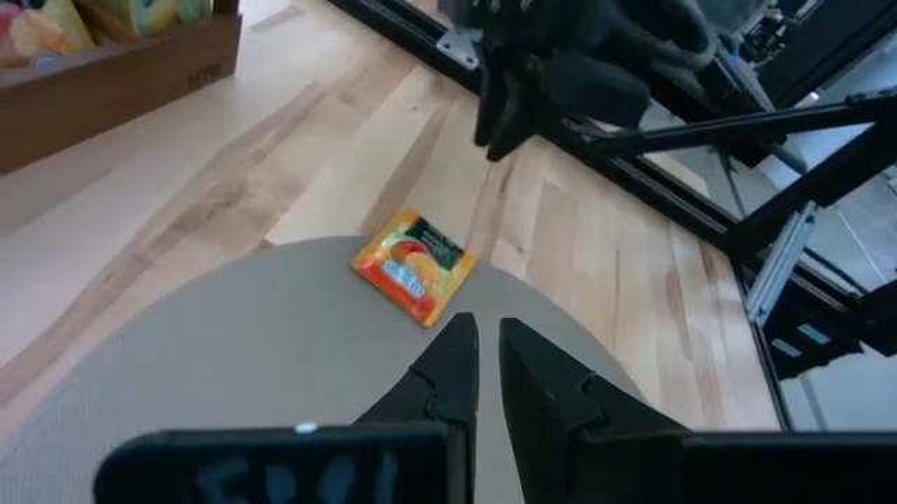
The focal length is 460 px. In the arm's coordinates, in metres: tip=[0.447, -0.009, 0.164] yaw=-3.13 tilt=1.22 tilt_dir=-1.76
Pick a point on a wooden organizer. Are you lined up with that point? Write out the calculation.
Wooden organizer: at (70, 98)
Going straight down, the gripper lands: below the picture
Offset right in the picture ≈ -0.181 m
Offset up in the picture ≈ 0.164 m
Picture right, in the arm's axes = (cos(yaw), sin(yaw)) = (cos(-3.13), sin(-3.13)) = (-1.000, -0.012)
Picture up, in the arm's axes = (-sin(yaw), cos(yaw)) = (0.012, -1.000)
Move = offset right · picture right + offset up · picture up = -0.181 · (-1.000, -0.012) + 0.164 · (0.012, -1.000) = (0.183, -0.162) m
Target = tip + move = (0.447, -0.009) + (0.183, -0.162) = (0.630, -0.171) m
Distance to move = √(0.183² + (-0.162)²) = 0.244 m
Lined up (within 0.02 m)? 0.244 ≥ 0.02, so no
